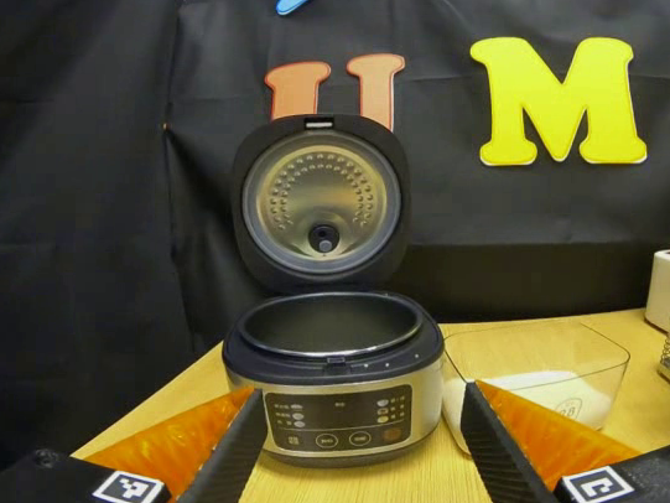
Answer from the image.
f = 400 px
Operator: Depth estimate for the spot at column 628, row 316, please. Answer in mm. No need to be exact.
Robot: Somewhere near 617 mm.
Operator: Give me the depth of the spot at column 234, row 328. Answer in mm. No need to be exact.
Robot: 388 mm, roughly.
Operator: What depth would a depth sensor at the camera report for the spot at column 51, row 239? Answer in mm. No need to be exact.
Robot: Depth: 694 mm.
